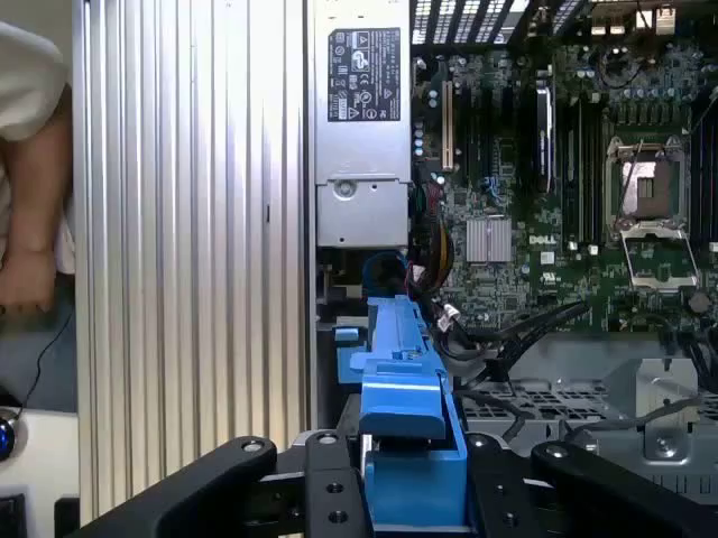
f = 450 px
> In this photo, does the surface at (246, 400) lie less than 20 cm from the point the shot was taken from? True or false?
False.
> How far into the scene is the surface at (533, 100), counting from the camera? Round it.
Approx. 38 cm.
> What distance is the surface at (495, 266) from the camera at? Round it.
Approx. 44 cm.
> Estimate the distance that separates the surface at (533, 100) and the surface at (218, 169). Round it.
Approx. 32 cm.
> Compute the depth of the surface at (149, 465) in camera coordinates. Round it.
Approx. 49 cm.
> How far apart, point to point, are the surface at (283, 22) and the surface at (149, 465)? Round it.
Approx. 50 cm.
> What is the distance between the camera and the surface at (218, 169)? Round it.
Approx. 48 cm.
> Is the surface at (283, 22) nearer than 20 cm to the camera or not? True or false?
False.
